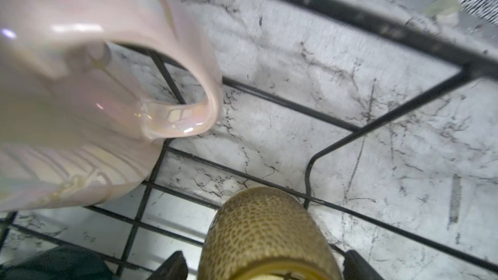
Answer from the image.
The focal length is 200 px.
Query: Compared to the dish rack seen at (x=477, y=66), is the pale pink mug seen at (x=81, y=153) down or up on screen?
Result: Down
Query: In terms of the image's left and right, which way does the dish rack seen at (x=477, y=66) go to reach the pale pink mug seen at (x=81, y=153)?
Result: Left
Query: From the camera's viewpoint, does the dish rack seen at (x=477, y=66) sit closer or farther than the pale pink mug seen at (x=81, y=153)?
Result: Closer
